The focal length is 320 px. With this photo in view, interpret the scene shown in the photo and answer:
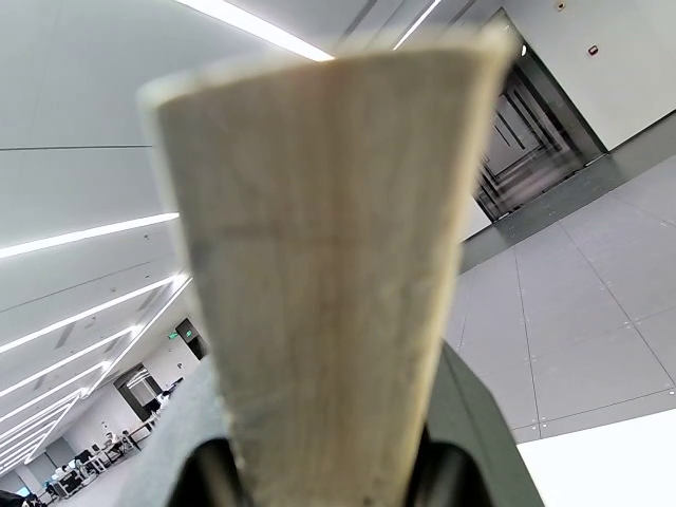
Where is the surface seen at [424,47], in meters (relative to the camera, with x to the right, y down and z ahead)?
(0.010, -0.026, 0.037)

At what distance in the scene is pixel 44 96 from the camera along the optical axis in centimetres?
159.8

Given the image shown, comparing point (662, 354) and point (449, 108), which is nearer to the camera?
point (449, 108)

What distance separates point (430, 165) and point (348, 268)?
0.018m

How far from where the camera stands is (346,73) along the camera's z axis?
0.038 metres

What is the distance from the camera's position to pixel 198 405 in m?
0.063

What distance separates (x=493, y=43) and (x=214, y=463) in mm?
77

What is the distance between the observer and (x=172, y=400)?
0.214 feet

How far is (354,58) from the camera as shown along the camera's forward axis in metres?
0.037

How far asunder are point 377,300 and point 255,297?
0.018 meters

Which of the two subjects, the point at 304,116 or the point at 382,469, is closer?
the point at 304,116

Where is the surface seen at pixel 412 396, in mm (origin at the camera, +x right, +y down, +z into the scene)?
(13, 21, 55)

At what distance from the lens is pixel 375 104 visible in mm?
39

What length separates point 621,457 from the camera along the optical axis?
32.4 centimetres

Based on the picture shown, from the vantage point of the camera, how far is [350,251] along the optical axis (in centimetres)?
4.6

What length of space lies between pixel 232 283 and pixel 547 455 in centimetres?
48.2

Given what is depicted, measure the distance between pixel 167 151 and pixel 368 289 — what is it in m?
0.033

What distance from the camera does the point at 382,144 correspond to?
0.041 metres

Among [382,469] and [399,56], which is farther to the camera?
[382,469]

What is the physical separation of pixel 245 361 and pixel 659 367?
5.420 ft

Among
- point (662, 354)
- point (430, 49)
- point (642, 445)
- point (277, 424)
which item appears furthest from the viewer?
point (662, 354)

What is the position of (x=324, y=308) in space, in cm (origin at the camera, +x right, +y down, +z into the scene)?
(-0.2, 0.5, 4.9)

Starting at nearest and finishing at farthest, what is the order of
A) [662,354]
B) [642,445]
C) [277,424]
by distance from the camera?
[277,424]
[642,445]
[662,354]
